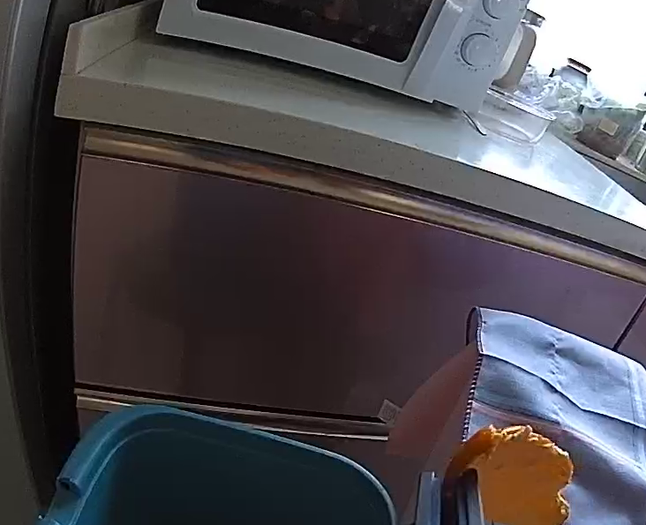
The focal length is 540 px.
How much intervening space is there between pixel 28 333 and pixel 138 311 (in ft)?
0.46

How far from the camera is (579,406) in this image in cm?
34.9

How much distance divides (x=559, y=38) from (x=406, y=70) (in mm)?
691

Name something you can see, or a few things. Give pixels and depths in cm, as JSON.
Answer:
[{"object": "blue bin", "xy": [130, 485], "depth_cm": 31.4}]

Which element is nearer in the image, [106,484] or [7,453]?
[106,484]

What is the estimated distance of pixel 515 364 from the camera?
1.198ft

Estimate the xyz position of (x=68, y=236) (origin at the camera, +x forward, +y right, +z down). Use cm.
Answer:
(55.6, -28.3, -3.7)

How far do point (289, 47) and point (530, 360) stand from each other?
0.47m

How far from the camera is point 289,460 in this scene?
33.1cm

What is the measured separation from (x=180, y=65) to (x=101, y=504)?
0.43 m

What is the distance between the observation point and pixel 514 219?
1.866 feet

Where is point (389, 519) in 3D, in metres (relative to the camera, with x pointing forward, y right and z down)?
(0.308, 0.037, 0.157)

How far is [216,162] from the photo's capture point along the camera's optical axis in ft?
1.64

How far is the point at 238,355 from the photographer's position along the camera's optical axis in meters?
0.61

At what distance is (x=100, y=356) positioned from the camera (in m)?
0.60

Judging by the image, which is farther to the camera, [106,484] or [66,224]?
[66,224]

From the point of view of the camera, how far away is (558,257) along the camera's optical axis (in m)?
0.59

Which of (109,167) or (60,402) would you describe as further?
(60,402)
